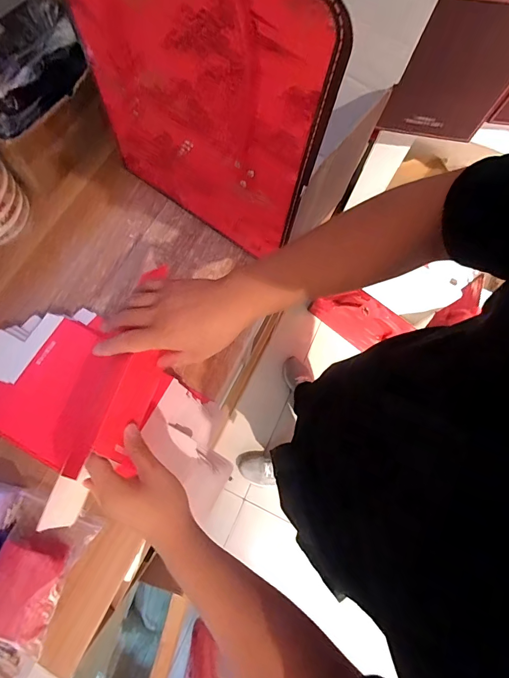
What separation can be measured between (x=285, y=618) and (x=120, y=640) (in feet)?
3.258

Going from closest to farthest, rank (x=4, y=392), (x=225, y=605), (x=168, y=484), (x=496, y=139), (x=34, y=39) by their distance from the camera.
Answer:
(x=225, y=605) → (x=168, y=484) → (x=4, y=392) → (x=34, y=39) → (x=496, y=139)

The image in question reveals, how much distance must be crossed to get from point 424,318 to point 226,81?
1244 millimetres

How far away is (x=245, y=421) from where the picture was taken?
1.318m

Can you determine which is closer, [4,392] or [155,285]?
[155,285]

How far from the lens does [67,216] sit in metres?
0.582

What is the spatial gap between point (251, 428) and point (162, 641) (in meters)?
0.656

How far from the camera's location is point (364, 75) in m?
0.466

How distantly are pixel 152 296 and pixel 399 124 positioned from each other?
2.063ft

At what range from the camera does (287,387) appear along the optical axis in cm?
138.8

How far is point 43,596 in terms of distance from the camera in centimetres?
40.2

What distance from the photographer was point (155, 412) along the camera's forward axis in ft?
1.566

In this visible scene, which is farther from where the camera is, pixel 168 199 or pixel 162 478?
pixel 168 199

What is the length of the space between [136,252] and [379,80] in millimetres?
421

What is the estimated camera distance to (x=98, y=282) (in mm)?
559

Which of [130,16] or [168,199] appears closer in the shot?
[130,16]

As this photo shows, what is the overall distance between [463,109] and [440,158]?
72.5 centimetres

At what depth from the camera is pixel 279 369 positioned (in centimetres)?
139.3

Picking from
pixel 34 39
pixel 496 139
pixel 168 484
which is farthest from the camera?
pixel 496 139

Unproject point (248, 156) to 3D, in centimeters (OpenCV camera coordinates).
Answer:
(-0.9, -21.2, 41.0)

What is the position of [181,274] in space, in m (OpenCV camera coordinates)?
(-0.125, -0.108, 0.582)

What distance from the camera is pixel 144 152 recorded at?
1.767ft

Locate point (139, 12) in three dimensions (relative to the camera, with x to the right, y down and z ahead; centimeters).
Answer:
(-11.7, -32.7, 34.6)
